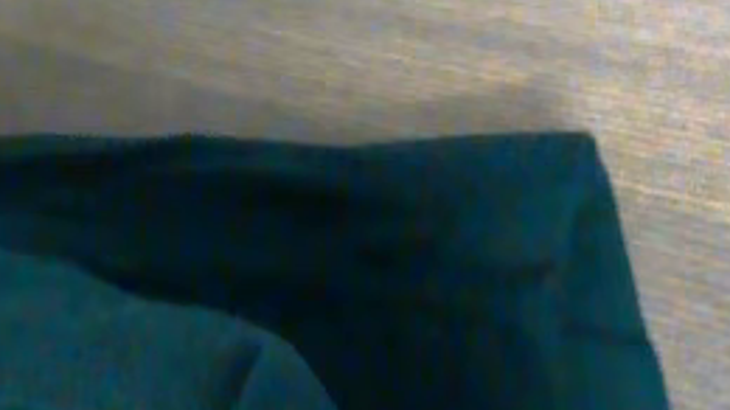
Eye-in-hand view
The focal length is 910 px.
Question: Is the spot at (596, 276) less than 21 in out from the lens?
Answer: Yes.

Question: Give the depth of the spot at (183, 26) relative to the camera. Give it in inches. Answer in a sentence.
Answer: The spot at (183, 26) sits about 12.4 in away.

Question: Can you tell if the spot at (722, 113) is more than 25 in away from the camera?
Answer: No.

